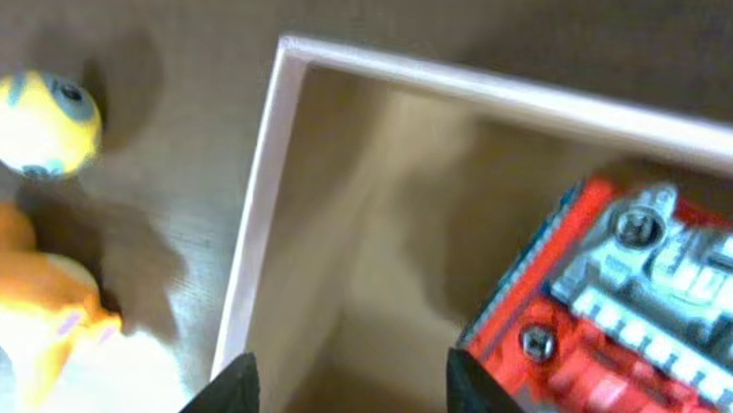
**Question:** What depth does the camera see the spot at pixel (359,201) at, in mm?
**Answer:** 204 mm

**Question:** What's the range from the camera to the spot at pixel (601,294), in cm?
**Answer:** 12.3 cm

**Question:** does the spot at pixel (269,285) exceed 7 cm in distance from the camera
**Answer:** yep

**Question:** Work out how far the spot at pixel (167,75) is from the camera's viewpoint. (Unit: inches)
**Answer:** 9.7 in

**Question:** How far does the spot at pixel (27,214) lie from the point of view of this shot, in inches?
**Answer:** 12.0 in

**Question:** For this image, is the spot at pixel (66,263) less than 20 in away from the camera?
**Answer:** yep

